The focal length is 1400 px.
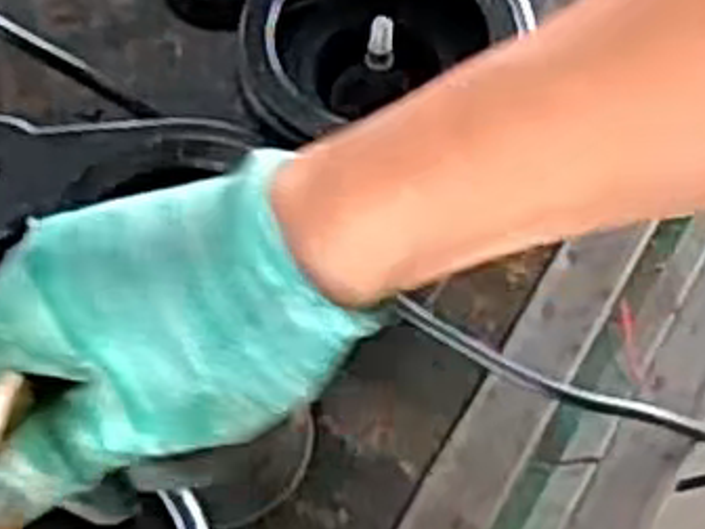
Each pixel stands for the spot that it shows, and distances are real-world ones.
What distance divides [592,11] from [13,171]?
9.01 inches

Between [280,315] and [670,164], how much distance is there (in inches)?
4.81

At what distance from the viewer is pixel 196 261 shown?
0.375 meters

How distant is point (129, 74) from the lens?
2.455 ft

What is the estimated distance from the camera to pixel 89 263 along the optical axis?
1.226ft

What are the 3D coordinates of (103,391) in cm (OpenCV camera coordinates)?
(-6.9, 3.5, 38.5)

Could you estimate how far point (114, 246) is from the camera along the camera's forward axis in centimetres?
37.9

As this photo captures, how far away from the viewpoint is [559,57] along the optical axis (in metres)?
0.390

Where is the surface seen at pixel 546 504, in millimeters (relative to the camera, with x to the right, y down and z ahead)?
(88, 110, 644)

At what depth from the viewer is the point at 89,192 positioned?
0.504 metres

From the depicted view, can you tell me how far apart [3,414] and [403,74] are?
0.256 m

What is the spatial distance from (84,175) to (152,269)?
0.467ft

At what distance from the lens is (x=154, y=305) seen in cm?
37.0

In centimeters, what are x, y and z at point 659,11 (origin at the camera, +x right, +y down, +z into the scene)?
(8.5, -7.0, 39.5)

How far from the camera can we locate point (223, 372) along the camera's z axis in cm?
37.6

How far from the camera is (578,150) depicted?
0.393 meters
